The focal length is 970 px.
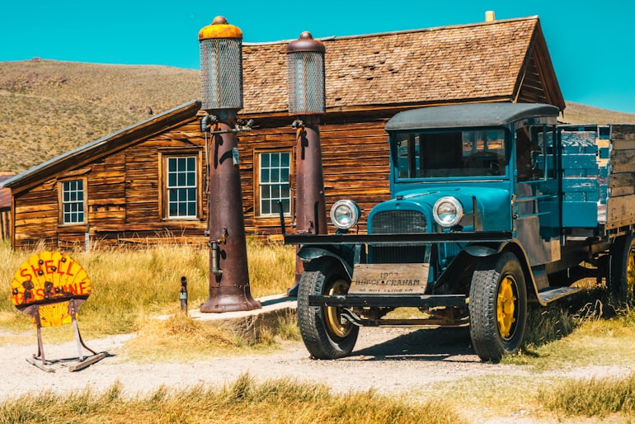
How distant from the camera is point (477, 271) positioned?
8.38m

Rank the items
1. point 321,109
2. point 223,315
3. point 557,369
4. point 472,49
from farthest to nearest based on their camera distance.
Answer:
point 472,49
point 321,109
point 223,315
point 557,369

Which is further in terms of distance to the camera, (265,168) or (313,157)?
(265,168)

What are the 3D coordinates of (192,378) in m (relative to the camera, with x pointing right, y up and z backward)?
(-1.04, -1.38, -8.09)

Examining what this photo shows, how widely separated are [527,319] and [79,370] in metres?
4.75

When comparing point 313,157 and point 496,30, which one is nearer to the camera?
point 313,157

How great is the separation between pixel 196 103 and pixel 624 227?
10.9 meters

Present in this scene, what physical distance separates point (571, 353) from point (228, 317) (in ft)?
11.6

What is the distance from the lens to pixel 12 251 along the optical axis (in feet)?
72.7

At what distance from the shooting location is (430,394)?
709 cm

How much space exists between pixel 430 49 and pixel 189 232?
6519 millimetres

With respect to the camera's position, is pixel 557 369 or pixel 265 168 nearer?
pixel 557 369

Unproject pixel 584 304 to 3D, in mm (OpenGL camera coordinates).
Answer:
(3244, -1127, -11728)

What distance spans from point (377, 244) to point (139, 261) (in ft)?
26.4

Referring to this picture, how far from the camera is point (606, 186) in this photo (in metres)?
10.6

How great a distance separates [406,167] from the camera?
389 inches

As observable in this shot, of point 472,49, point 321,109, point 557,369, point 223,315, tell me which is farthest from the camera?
point 472,49

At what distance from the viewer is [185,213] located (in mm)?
21536

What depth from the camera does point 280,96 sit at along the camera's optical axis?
20388 mm

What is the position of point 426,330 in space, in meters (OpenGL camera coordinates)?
(1.25, -1.35, -11.07)

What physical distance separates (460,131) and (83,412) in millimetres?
4875

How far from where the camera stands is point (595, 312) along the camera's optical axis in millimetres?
11034

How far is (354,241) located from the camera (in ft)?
28.5
